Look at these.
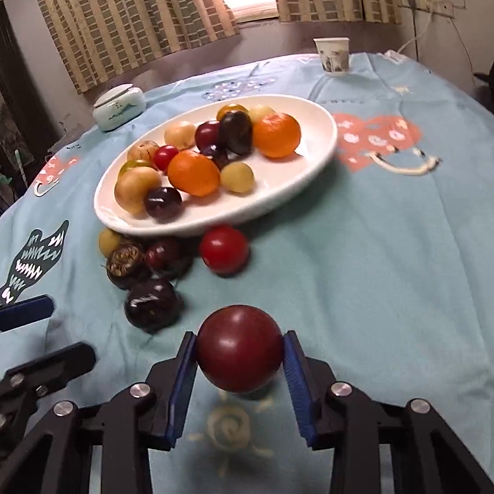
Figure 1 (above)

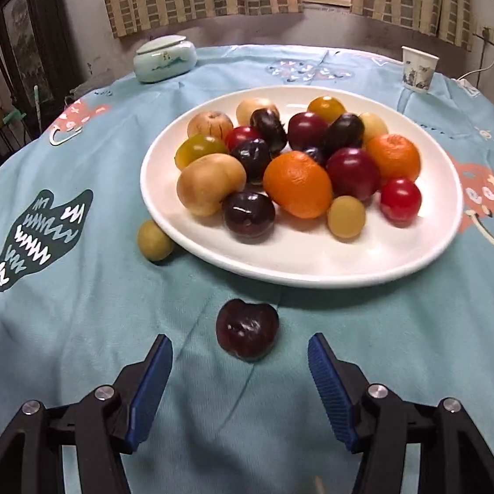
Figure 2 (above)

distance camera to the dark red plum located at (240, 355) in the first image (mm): 98
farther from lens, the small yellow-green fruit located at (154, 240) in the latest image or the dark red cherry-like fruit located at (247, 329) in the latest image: small yellow-green fruit
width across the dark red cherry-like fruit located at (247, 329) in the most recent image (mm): 31
